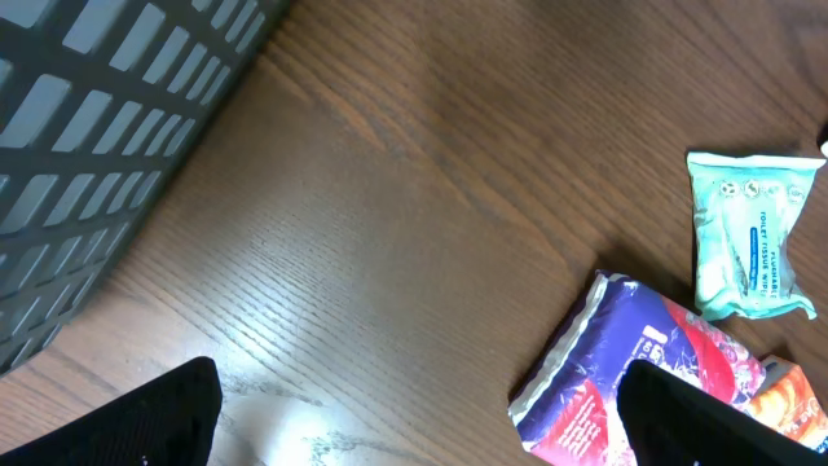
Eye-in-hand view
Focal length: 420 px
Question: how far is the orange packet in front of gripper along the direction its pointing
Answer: around 5.9 inches

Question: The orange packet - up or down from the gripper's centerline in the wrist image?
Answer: down

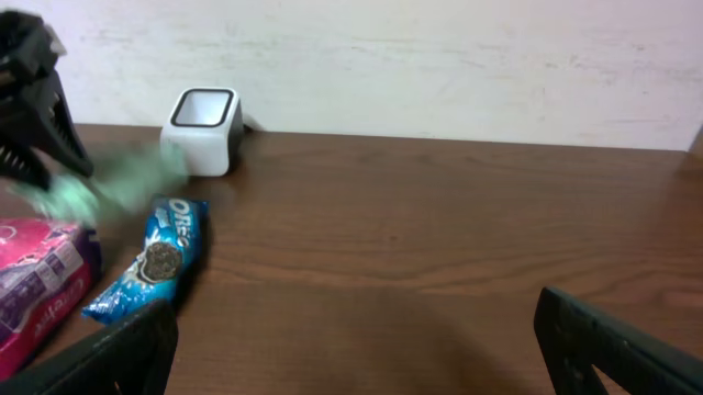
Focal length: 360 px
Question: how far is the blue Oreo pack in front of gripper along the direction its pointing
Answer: around 5.7 inches

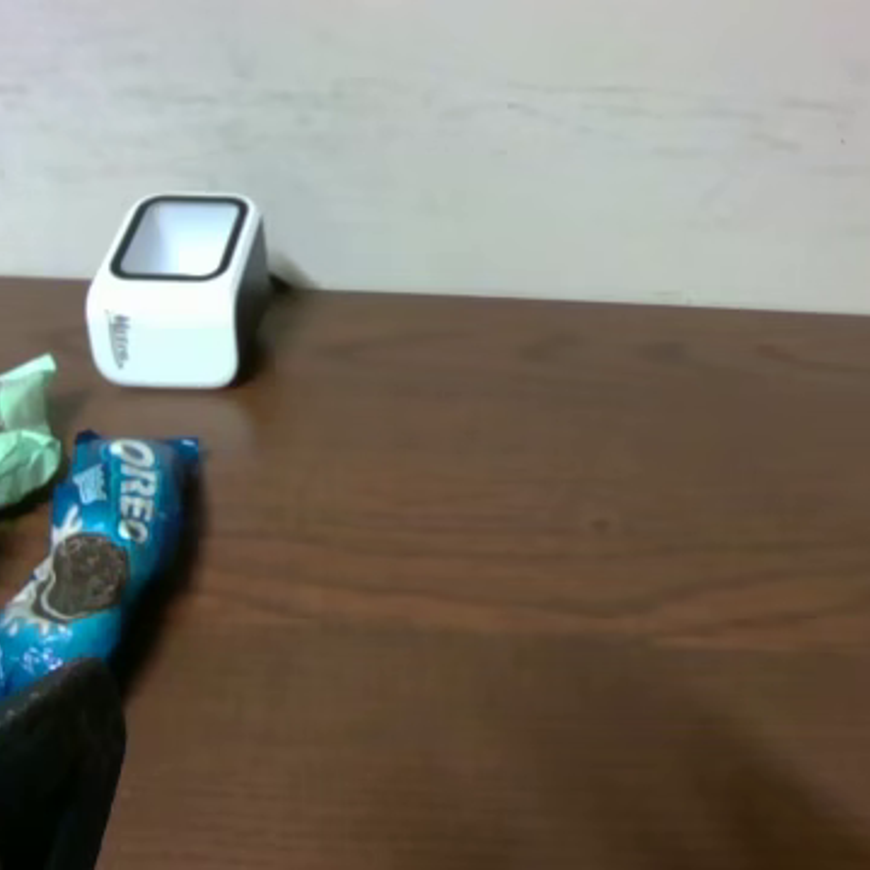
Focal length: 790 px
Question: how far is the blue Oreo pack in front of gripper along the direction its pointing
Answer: around 7.8 inches

